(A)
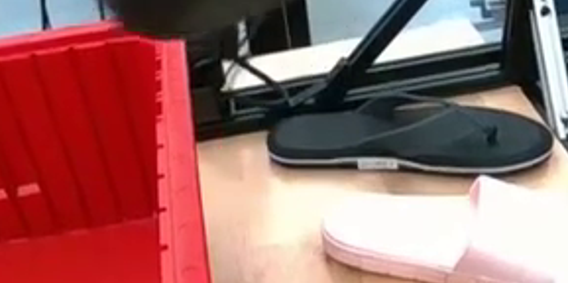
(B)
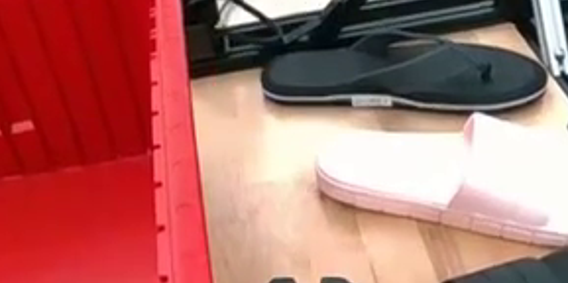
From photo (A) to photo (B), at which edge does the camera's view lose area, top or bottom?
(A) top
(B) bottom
A
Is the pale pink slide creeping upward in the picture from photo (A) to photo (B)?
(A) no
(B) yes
B
